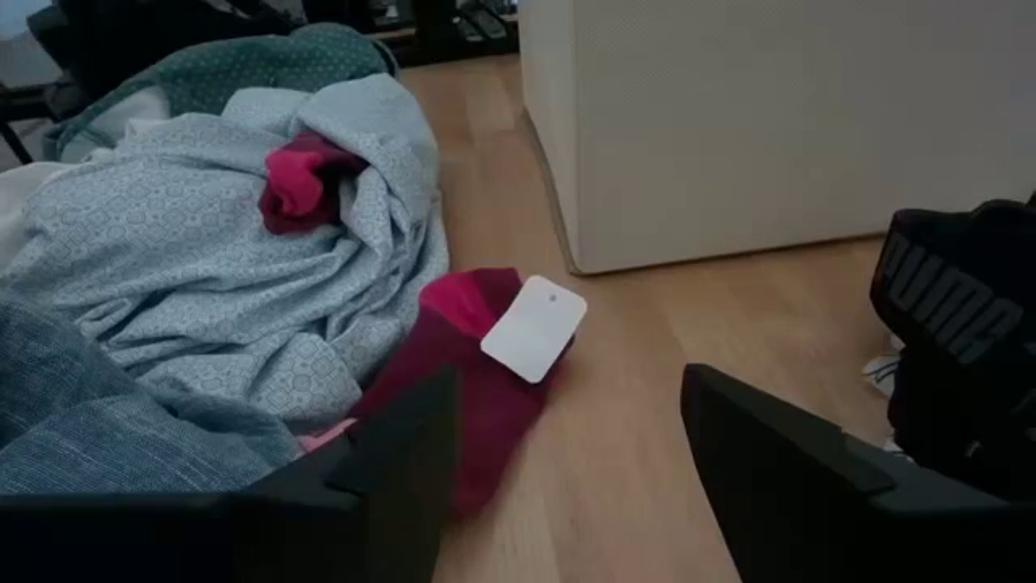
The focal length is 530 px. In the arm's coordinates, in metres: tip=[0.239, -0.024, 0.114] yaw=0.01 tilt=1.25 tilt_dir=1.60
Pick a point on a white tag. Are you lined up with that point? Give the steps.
White tag: at (531, 329)
Spot straight below the gripper: below the picture
Error right in the picture ≈ -0.011 m
Error up in the picture ≈ 0.119 m
Picture right, in the arm's axes = (cos(yaw), sin(yaw)) = (cos(0.01), sin(0.01)) = (1.000, 0.010)
Picture up, in the arm's axes = (-sin(yaw), cos(yaw)) = (-0.010, 1.000)
Move = error right · picture right + error up · picture up = -0.011 · (1.000, 0.010) + 0.119 · (-0.010, 1.000) = (-0.012, 0.119) m
Goal = tip + move = (0.239, -0.024) + (-0.012, 0.119) = (0.227, 0.095) m
Length of the move = √((-0.012)² + 0.119²) = 0.120 m
Lined up (within 0.02 m)? 0.120 ≥ 0.02, so no
